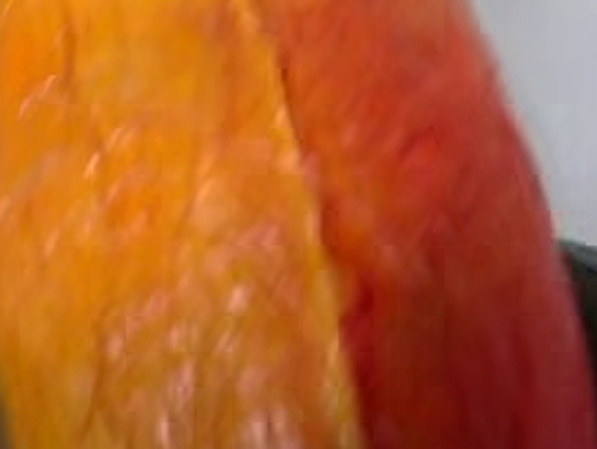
Query: From where this photo was taken, how far away is the spot at pixel x=43, y=405?
Result: That's 62mm.
Query: So is the spot at pixel x=352, y=12 further from the camera than 30mm, would you say? Write 1 for yes and 0 for no.
Result: 1
Query: Could you estimate how far the yellow-orange mango at x=275, y=277 is from the camera?
Result: Somewhere near 57mm.
Query: how far away is the spot at pixel x=105, y=264 from the camera in this shot
Result: That's 60mm.
Query: For this image, is the spot at pixel x=449, y=231 less than 40mm away from the camera? Write 1 for yes and 0 for no.
Result: 0
Query: How far is the spot at pixel x=465, y=186 from the yellow-orange mango at x=275, y=277?
Result: 17mm or so.
Query: Tell me the distance between the camera and the spot at pixel x=32, y=133.
Result: 66mm, roughly.
Query: Depth of the spot at pixel x=359, y=25 from the viewer?
Result: I'd estimate 68mm.
